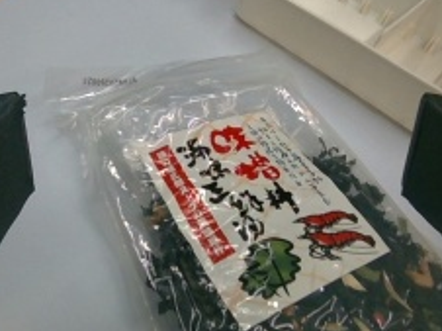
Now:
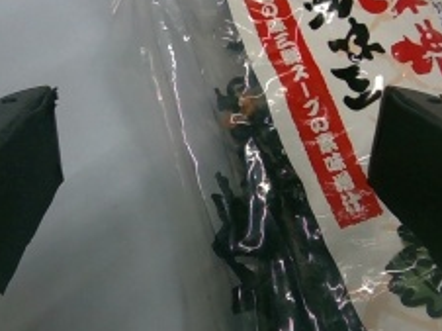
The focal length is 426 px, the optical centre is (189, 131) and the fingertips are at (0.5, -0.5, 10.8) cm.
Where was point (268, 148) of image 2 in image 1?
[171, 230]
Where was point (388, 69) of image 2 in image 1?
[233, 180]
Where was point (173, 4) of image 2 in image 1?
[114, 168]
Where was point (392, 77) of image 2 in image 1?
[235, 184]
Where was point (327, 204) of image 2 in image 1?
[205, 253]
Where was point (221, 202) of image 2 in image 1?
[150, 265]
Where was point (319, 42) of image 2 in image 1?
[194, 173]
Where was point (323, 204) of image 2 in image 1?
[203, 254]
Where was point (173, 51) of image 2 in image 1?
[116, 191]
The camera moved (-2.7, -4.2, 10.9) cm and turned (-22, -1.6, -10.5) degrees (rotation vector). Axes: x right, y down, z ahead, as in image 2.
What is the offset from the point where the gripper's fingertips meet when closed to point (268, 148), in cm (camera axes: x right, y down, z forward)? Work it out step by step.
Match in image 1: (171, 230)
Lens distortion: small
Without the rotation = (171, 230) rotated by (22, 1.6, 10.5) degrees = (181, 61)
Parallax in x = 181 - 268 = -87 px
Pixels from centre = 181 - 189 = -8 px
Depth = (focal length · move right - pixels from centre · move ahead) / parallax = (426 · (-2.7) - (-8) · 10.9) / (-87) = (-1150.2 - (-87.2)) / (-87) = -1063 / (-87) = 12.2 cm
Right of the camera = (x - centre x) · depth / focal length = (268 - 189) · 12.2 / 426 = 2.3 cm
Down from the camera = (y - centre y) · depth / focal length = (148 - 131) · 12.2 / 426 = 0.5 cm
From the fingertips = (right, down, depth) - fingertips = (2.3, 0.5, 12.2) - (0.5, -0.5, 10.8) = (1.8, 1.0, 1.4) cm
Is that point where the fingertips would close? maybe
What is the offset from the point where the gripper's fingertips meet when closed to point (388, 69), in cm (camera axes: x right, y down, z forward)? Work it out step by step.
Match in image 1: (233, 180)
Lens distortion: small
Without the rotation = (233, 180) rotated by (22, 1.6, 10.5) degrees = (252, 23)
Parallax in x = 252 - 388 = -136 px
Pixels from centre = 252 - 189 = 63 px
Depth = (focal length · move right - pixels from centre · move ahead) / parallax = (426 · (-2.7) - 63 · 10.9) / (-136) = (-1150.2 - 686.7) / (-136) = -1836.9 / (-136) = 13.5 cm
Right of the camera = (x - centre x) · depth / focal length = (388 - 189) · 13.5 / 426 = 6.3 cm
Down from the camera = (y - centre y) · depth / focal length = (69 - 131) · 13.5 / 426 = -2.0 cm
From the fingertips = (right, down, depth) - fingertips = (6.3, -2.0, 13.5) - (0.5, -0.5, 10.8) = (5.8, -1.5, 2.7) cm
Is that point where the fingertips would close? no
